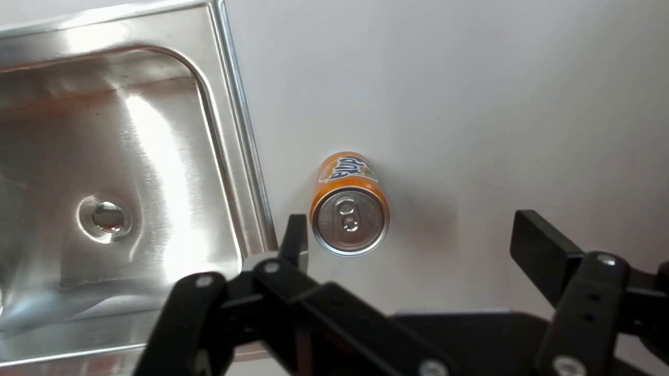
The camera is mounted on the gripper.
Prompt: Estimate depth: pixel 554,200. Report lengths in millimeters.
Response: 378 millimeters

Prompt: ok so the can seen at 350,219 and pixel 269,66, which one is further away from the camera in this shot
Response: Pixel 269,66

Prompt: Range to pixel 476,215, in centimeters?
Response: 38.2 centimeters

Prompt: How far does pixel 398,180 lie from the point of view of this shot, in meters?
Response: 0.370 meters

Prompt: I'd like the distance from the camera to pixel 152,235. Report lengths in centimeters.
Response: 49.3 centimeters

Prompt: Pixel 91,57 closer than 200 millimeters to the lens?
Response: No

